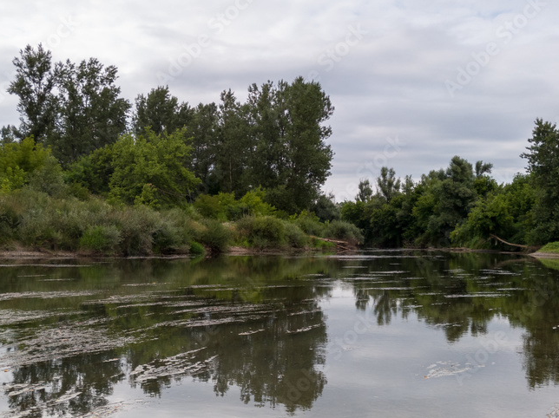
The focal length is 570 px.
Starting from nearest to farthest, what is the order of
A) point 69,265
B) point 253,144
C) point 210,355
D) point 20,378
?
point 20,378 < point 210,355 < point 69,265 < point 253,144

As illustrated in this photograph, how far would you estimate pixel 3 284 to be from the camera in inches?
536

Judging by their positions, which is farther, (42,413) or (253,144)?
(253,144)

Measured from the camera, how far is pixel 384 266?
27.4 metres

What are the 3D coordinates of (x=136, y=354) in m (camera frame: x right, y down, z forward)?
(-1.71, 1.74, 6.74)

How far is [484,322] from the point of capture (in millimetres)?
9929

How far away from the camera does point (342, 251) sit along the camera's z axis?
1973 inches

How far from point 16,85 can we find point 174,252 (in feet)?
115

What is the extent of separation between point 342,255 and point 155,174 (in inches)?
610

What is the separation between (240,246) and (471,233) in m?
30.3

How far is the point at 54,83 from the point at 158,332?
58062 millimetres

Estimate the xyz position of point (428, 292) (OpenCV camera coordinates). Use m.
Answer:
(3.82, 2.17, 14.84)

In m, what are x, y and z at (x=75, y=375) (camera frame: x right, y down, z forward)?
(-2.08, 1.69, 5.68)

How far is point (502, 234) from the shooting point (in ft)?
191

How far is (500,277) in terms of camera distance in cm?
2060

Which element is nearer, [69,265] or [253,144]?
[69,265]

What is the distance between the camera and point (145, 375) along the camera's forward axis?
5.87 m

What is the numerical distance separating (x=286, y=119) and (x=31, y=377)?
53554 millimetres

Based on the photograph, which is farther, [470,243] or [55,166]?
[470,243]

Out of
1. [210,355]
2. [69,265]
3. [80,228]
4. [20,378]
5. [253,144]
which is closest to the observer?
[20,378]

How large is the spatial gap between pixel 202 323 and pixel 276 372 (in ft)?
10.8

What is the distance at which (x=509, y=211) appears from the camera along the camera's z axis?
56.3 m

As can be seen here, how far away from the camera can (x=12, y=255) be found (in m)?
25.4
